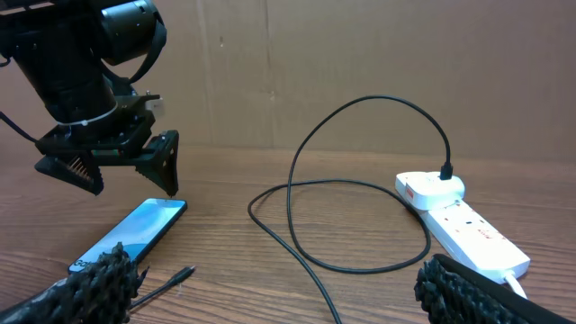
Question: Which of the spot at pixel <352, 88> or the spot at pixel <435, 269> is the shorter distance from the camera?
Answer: spot at pixel <435, 269>

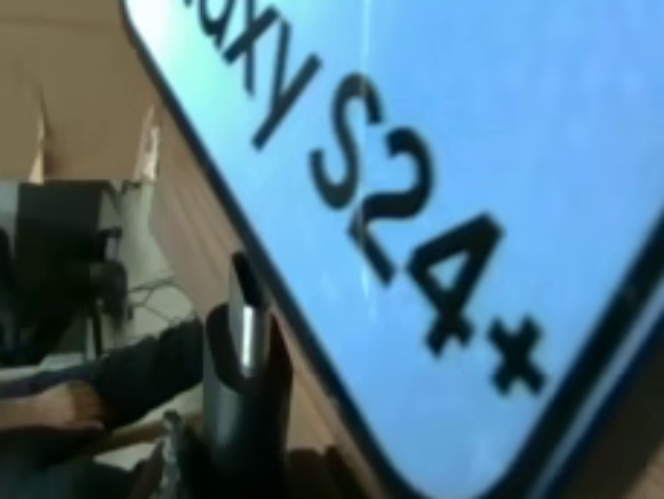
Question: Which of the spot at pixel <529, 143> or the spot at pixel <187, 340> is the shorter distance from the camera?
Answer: spot at pixel <529, 143>

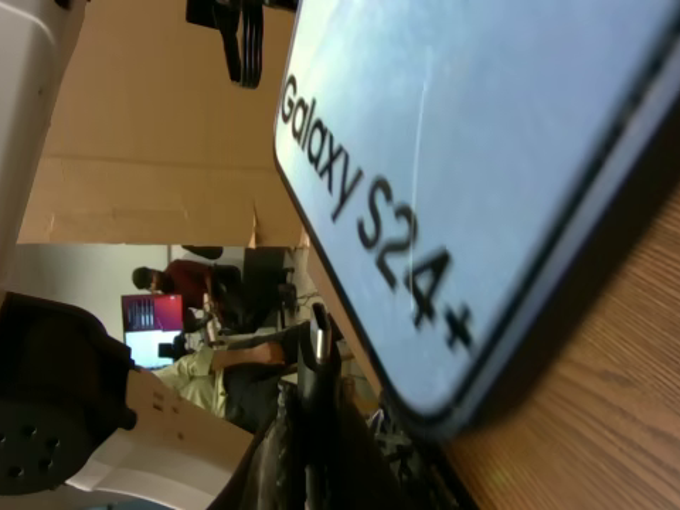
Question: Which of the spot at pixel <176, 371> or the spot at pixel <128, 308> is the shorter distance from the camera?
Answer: spot at pixel <176, 371>

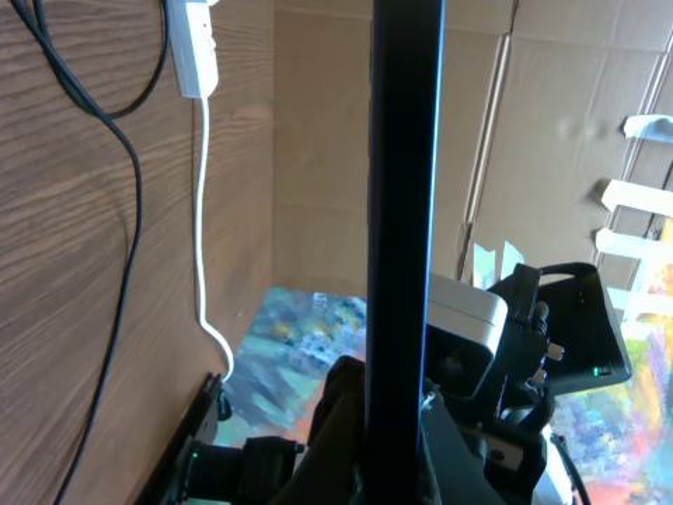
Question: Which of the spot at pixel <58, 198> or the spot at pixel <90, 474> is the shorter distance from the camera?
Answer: spot at pixel <58, 198>

